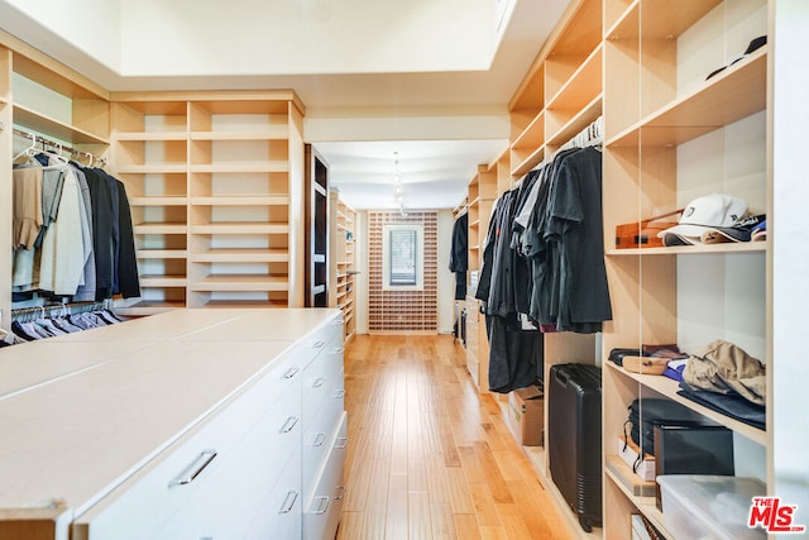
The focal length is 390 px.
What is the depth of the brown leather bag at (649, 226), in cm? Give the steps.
Edge pixels: (615, 228), (683, 210)
Actual size ≈ 25.6 cm
Size in the image = √((683 − 615)² + (228 − 210)²) = 70 px
Depth = focal length × actual size ÷ size in the image = 390 × 25.6 ÷ 70 = 142.6 cm
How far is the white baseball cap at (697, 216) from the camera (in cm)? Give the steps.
Edge pixels: (661, 243), (744, 200)
Actual size ≈ 26.1 cm
Size in the image = √((744 − 661)² + (243 − 200)²) = 93 px
Depth = focal length × actual size ÷ size in the image = 390 × 26.1 ÷ 93 = 109.5 cm
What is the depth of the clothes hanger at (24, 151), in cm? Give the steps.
Edge pixels: (36, 136), (14, 162)
Actual size ≈ 18.5 cm
Size in the image = √((36 − 14)² + (162 − 136)²) = 34 px
Depth = focal length × actual size ÷ size in the image = 390 × 18.5 ÷ 34 = 212.2 cm
